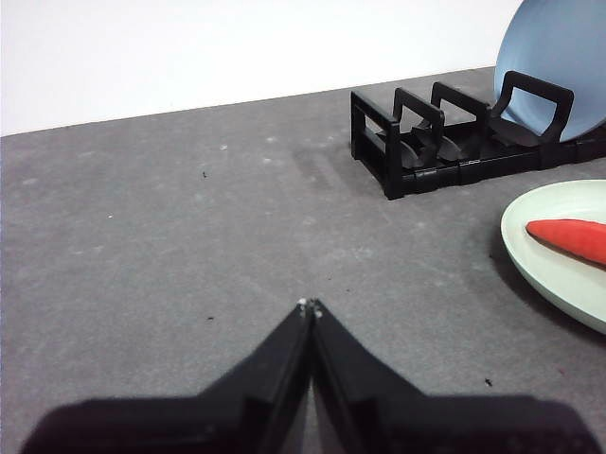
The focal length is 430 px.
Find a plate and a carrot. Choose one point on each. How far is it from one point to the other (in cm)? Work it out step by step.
Plate: pixel (548, 254), depth ≈ 33.2 cm
Carrot: pixel (574, 237), depth ≈ 31.9 cm
Gap in the image plane ≈ 1.8 cm
Depth gap = 33.2 - 31.9 = 1.3 cm
Distance = √(gap in the image plane² + depth gap²) = √(1.8² + 1.3²) = 2.2 cm
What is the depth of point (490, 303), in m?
0.297
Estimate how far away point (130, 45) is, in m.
0.664
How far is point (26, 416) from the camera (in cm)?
24.8
